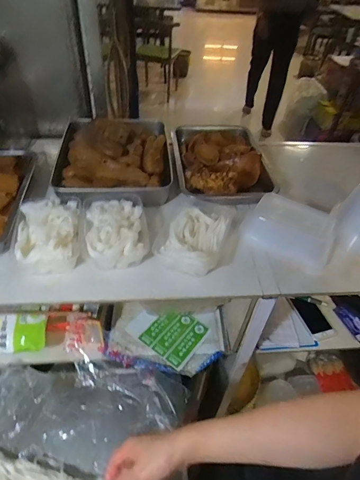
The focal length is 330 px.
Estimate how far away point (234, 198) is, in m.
0.755
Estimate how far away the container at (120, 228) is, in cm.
59.8
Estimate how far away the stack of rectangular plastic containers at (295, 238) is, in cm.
59.6
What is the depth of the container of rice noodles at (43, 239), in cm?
57.5
